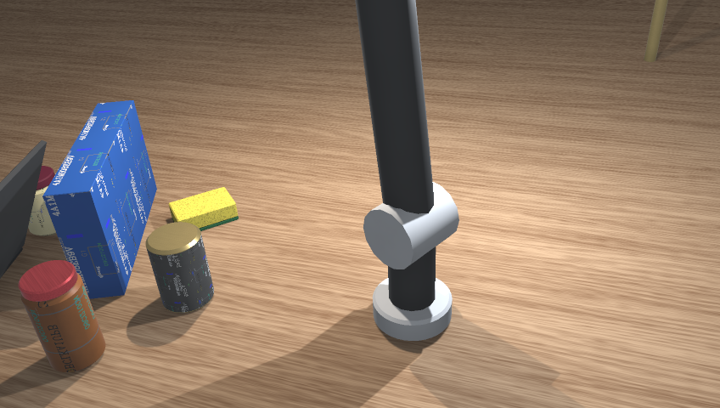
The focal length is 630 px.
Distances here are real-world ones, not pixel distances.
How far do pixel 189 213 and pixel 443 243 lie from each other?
418 millimetres

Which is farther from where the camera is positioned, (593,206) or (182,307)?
(593,206)

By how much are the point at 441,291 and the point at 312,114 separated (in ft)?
2.307

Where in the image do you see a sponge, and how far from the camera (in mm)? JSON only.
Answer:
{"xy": [205, 209], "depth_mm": 1049}

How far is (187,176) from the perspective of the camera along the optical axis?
1.217 m

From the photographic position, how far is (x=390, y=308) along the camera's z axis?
0.820 meters

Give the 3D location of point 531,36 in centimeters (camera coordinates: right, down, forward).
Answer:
(48.9, -48.0, 180.2)

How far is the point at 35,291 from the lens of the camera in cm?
73.0

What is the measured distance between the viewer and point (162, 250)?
2.715 ft

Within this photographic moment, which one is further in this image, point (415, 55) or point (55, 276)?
point (55, 276)

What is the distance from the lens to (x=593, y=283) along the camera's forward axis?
0.894 m

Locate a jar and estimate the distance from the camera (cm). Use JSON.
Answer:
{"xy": [62, 315], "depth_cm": 75.1}

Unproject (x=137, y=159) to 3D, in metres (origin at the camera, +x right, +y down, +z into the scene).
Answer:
(-0.378, -0.076, 1.073)

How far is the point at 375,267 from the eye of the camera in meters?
0.950

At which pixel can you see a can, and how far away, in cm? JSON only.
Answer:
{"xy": [180, 267], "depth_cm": 84.0}

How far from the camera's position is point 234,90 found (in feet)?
5.161

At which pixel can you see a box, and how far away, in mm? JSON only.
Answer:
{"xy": [104, 198], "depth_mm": 880}

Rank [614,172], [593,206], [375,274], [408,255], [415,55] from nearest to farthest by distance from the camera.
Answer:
[415,55] < [408,255] < [375,274] < [593,206] < [614,172]

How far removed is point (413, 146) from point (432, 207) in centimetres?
9.0

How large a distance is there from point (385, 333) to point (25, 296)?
0.438 m

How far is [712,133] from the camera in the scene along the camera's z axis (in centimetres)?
125.0
